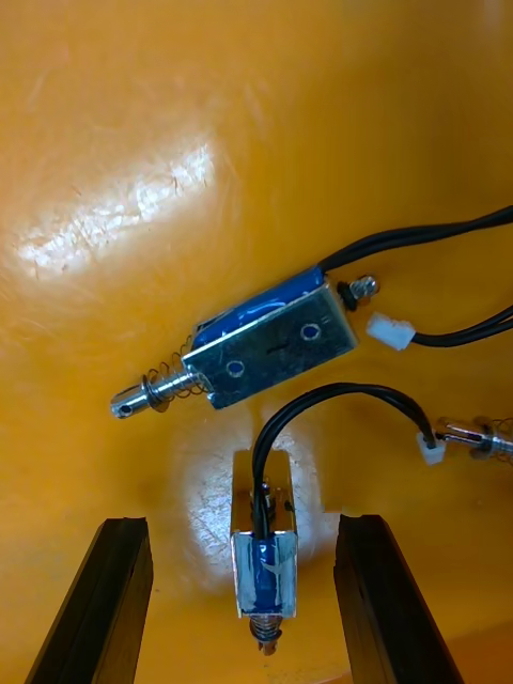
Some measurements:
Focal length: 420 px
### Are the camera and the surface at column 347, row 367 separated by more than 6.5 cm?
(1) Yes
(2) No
(1)

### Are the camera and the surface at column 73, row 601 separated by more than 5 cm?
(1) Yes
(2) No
(1)

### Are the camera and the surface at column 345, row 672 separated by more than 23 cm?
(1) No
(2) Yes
(1)

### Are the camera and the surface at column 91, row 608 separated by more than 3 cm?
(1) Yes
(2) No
(1)

